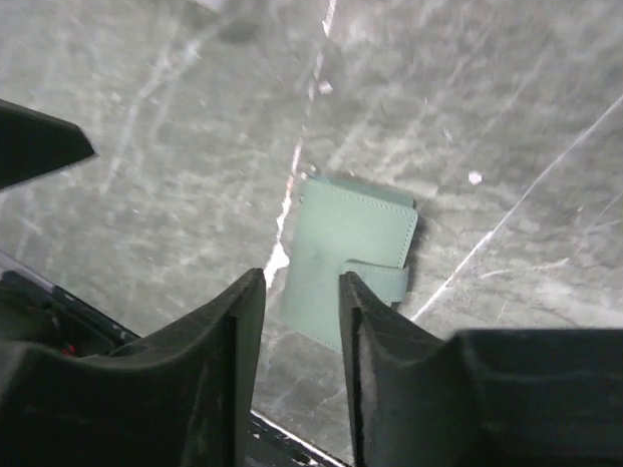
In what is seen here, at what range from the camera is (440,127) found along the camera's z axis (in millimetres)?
231

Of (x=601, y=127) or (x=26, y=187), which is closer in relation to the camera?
(x=601, y=127)

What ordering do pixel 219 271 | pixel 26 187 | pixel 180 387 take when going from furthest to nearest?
pixel 26 187, pixel 219 271, pixel 180 387

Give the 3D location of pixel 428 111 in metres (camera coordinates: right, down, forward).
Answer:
(0.070, -0.073, 0.233)

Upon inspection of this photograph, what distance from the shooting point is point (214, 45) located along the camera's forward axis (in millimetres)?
296

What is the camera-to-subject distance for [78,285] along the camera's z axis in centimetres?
41.3

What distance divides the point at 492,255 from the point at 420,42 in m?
0.13

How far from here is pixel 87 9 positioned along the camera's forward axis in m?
0.35

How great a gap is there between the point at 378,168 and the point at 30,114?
182mm

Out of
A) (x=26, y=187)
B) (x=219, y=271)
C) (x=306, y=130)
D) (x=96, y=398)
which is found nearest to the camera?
(x=96, y=398)

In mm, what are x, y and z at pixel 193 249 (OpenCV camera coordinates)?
(-99, 13, 332)

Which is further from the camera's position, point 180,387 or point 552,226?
point 552,226

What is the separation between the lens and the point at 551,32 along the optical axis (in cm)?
20.1

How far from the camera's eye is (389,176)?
0.817 ft

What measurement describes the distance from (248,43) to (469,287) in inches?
8.87

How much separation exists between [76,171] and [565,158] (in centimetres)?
41.2

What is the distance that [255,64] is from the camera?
283 mm

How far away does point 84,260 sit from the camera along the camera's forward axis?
0.40 metres

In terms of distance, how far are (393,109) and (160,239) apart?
0.23 metres

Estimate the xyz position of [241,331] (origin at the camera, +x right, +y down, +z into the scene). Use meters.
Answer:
(-0.022, 0.031, 0.125)

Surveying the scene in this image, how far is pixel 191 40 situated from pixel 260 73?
0.236ft

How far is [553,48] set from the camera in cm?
20.1

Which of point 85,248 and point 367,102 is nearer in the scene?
point 367,102
